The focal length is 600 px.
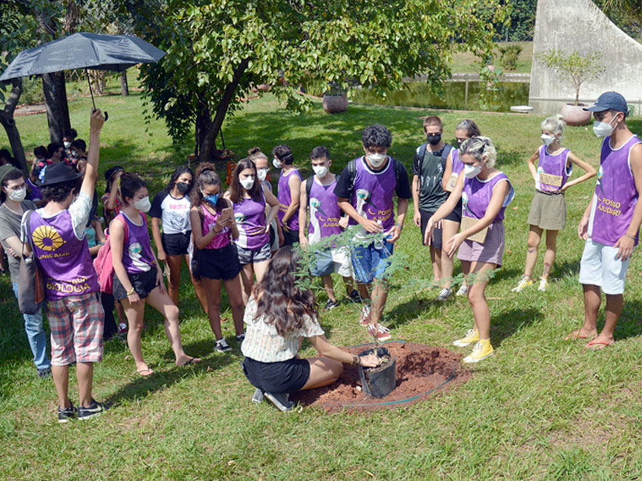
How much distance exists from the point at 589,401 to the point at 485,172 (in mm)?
1954

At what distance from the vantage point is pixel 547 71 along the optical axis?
23.7 metres

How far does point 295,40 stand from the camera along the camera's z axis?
425 inches

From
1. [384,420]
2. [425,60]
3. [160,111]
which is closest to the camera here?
[384,420]

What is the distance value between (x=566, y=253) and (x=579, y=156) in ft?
22.8

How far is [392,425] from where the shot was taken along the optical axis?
4.32 metres

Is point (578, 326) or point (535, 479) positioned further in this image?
point (578, 326)

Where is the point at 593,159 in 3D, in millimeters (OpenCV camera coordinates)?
(6083, -1816, 13238)

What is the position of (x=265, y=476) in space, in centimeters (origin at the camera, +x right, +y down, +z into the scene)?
(-36, 155, 392)

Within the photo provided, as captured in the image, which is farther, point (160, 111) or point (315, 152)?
point (160, 111)

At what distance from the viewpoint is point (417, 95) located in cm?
2727

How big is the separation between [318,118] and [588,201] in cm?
1070

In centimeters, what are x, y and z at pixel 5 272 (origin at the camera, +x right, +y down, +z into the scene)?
(-441, 44, 838)

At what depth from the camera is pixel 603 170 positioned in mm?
4767

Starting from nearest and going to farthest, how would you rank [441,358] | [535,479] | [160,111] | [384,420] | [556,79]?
[535,479] < [384,420] < [441,358] < [160,111] < [556,79]

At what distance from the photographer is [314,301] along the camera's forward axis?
14.6 feet

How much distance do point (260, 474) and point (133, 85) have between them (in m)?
31.2

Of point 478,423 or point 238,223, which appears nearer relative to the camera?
point 478,423

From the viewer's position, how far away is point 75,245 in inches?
175

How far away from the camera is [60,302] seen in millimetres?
4512

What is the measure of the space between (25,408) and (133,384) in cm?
87

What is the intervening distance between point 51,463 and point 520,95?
26.8 meters

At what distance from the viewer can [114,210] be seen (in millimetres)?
6738
